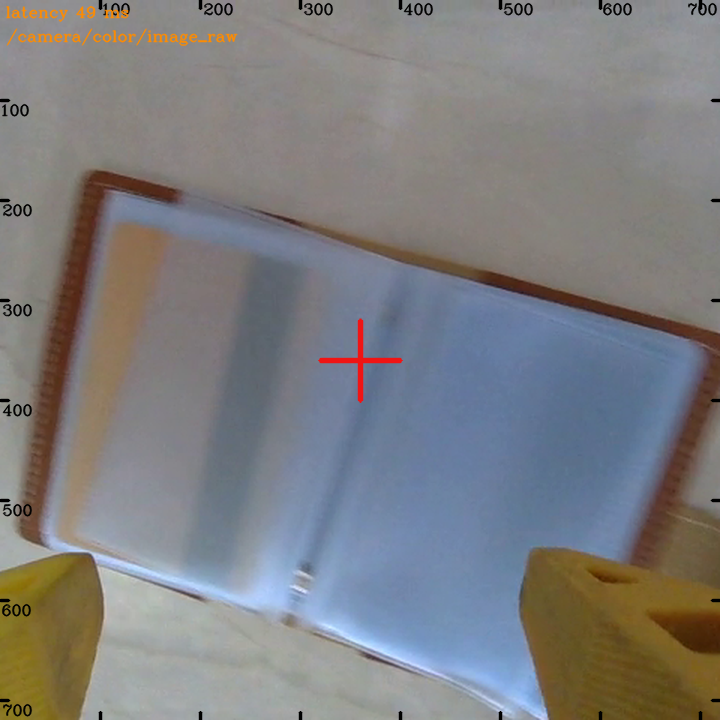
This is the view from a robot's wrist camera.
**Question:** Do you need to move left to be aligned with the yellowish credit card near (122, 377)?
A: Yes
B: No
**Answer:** A

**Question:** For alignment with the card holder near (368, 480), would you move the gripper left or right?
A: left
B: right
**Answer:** B

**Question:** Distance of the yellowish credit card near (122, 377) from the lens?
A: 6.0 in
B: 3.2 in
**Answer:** A

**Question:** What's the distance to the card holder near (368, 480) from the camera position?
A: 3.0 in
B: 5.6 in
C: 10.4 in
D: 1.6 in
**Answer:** B

